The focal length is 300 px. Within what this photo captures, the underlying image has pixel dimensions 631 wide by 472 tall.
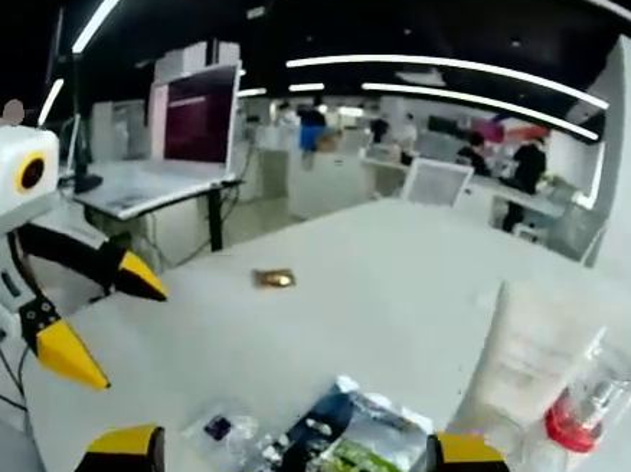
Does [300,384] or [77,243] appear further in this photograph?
[300,384]

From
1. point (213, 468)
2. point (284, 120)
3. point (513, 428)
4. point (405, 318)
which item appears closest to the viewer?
point (513, 428)

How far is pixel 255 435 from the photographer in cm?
21.3

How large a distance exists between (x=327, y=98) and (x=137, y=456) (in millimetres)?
4454

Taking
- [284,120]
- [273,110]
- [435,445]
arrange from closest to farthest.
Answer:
1. [435,445]
2. [284,120]
3. [273,110]

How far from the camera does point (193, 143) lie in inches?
24.56

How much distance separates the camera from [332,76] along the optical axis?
3903mm

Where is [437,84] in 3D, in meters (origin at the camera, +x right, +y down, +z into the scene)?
(1.577, -2.045, 3.428)

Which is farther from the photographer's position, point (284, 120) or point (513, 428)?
point (284, 120)

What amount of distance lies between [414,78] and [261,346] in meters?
4.146

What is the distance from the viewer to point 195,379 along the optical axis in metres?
0.266

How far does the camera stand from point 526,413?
0.107m

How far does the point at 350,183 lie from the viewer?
2.586 m

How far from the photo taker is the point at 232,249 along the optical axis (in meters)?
0.580

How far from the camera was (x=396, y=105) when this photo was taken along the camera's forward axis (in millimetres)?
3720

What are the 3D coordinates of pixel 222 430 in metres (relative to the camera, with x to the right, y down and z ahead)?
(-0.079, 0.164, 0.213)

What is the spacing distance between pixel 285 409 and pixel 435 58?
4253 mm

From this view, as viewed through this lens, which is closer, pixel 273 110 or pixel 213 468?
pixel 213 468

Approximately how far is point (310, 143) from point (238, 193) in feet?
3.648

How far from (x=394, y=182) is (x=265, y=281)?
2.312 meters

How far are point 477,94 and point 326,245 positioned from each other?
3.867 metres

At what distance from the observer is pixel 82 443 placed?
16.4 centimetres

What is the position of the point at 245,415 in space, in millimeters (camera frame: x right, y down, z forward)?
(-62, 158, 233)
